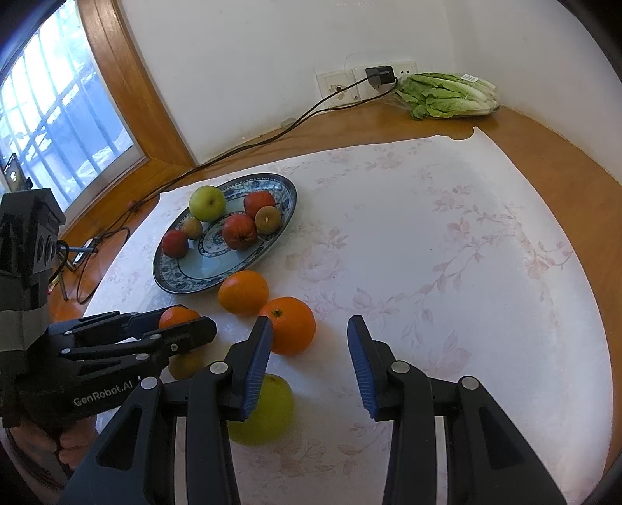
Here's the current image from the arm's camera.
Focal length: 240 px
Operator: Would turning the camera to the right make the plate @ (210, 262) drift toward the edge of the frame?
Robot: yes
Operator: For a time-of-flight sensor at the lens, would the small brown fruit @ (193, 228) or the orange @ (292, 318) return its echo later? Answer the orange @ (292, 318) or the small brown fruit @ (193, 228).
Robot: the small brown fruit
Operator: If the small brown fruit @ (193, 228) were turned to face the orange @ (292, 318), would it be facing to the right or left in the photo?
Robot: right
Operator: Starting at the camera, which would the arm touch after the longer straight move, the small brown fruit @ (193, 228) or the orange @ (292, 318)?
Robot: the small brown fruit
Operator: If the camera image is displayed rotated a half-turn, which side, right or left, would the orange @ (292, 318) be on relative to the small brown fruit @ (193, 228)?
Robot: left
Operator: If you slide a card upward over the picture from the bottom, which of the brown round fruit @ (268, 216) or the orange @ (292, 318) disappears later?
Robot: the brown round fruit
